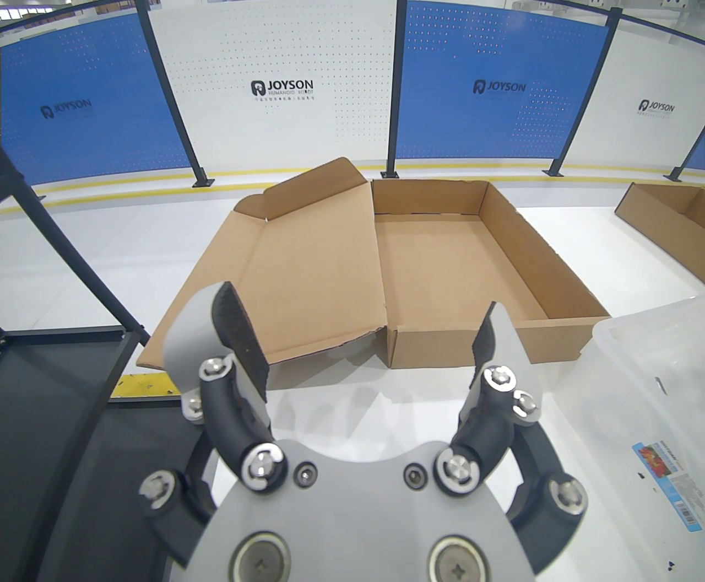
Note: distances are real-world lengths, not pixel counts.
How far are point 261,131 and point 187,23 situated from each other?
0.674 m

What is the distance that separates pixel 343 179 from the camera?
1.430ft

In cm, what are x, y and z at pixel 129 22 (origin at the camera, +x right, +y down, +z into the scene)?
(-126.5, -152.8, 129.6)

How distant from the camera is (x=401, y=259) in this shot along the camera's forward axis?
1.310 feet

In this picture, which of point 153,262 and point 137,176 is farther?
point 137,176

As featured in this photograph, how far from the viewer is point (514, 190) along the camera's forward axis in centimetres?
195.3

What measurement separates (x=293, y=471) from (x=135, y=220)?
2039 millimetres

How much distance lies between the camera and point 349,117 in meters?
1.792

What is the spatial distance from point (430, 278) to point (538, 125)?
7.786ft

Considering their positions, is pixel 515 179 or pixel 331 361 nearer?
pixel 331 361

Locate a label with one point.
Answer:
(666,468)

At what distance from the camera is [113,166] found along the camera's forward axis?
183.7 cm

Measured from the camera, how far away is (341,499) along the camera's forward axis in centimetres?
5.6

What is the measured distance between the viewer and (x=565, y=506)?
0.060 metres

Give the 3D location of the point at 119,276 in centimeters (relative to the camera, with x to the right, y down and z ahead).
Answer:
(-106.7, -7.5, 115.8)

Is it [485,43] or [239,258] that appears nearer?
[239,258]

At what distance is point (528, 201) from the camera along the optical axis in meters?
1.816

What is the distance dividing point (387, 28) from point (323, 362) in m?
2.020
